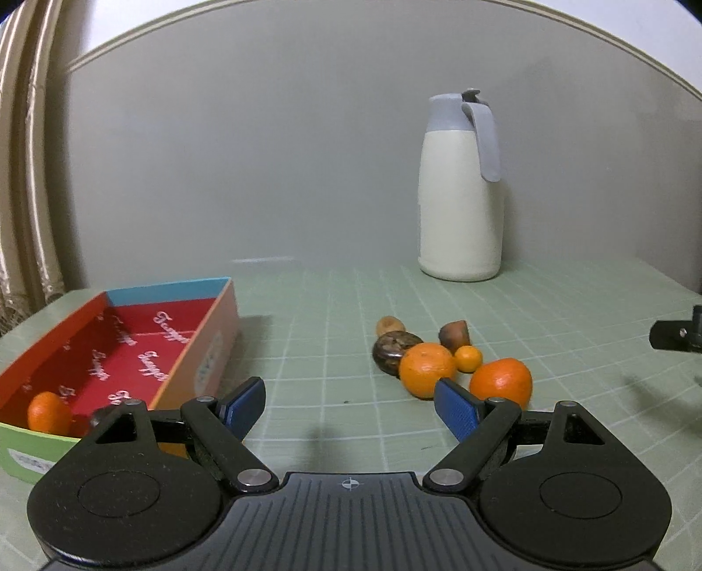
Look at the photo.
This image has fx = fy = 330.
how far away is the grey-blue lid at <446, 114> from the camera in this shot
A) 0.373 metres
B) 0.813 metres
A) 0.373 metres
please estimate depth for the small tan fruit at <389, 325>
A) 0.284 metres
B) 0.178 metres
A) 0.284 metres
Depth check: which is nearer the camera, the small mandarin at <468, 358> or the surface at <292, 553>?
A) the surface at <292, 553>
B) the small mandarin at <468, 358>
A) the surface at <292, 553>
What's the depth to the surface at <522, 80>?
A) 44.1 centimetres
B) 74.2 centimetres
A) 44.1 centimetres
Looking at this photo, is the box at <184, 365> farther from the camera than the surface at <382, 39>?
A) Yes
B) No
B) No
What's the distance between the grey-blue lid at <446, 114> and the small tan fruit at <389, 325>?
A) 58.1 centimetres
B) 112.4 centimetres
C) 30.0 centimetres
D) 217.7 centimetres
C) 30.0 centimetres
